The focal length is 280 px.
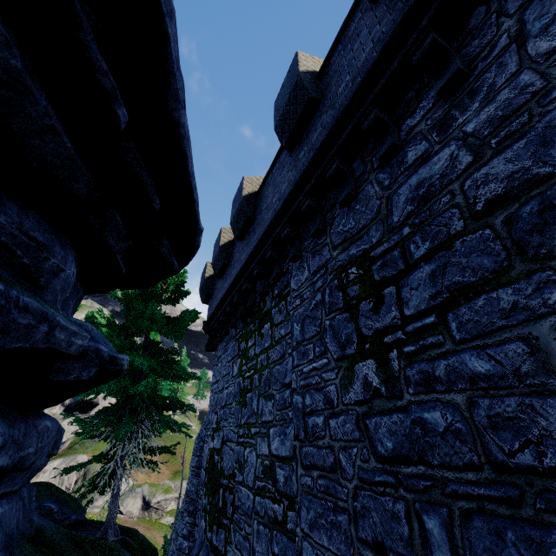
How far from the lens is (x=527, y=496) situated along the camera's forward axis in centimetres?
200

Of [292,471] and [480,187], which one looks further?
[292,471]

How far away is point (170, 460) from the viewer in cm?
4547

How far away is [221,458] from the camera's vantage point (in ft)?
28.4

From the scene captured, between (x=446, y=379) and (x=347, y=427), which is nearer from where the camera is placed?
(x=446, y=379)

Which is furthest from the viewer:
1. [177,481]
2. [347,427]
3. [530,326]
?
[177,481]

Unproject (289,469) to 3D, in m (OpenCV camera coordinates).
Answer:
(0.21, 3.42, 4.97)

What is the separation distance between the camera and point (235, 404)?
27.9 ft

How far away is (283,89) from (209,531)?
492 inches

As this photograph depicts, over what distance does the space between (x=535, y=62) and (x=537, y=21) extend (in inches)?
17.8

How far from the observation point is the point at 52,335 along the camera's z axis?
212 cm

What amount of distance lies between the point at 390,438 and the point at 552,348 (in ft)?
6.14

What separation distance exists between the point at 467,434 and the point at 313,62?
25.3ft

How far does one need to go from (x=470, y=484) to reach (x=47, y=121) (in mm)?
4767

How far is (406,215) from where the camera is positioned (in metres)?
3.65

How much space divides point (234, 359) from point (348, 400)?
6270 millimetres

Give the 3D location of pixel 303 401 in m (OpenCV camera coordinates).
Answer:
(0.46, 2.23, 5.01)

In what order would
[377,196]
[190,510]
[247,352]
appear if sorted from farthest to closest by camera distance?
[190,510], [247,352], [377,196]

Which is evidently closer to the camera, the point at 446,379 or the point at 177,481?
the point at 446,379

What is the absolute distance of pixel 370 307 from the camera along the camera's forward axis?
3912mm

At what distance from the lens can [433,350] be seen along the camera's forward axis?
290cm

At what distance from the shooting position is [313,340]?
5137mm

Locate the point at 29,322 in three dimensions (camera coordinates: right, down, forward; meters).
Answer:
(-1.67, 0.30, 1.87)
